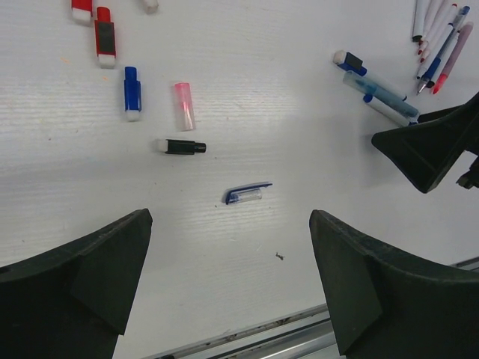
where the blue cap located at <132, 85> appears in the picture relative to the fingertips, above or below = above
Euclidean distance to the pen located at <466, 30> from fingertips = 16.8 in
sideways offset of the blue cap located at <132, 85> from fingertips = 3.0 in to the left
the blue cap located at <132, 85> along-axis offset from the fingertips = 4.5 in
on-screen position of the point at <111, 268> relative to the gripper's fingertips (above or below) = below
